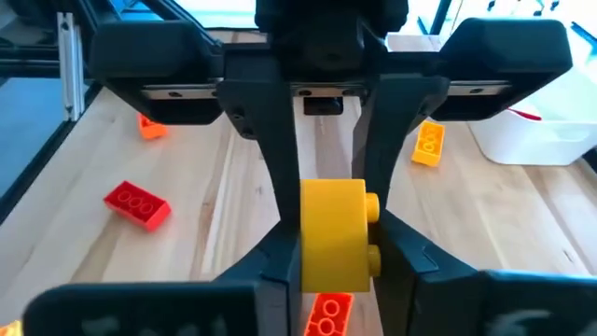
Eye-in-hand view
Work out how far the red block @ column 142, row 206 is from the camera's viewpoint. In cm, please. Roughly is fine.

32cm

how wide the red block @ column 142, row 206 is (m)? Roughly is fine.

0.03m

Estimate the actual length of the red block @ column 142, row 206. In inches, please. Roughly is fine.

3in

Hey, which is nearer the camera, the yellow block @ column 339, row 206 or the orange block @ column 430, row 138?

The yellow block

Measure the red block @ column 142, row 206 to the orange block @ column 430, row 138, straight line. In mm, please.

368mm

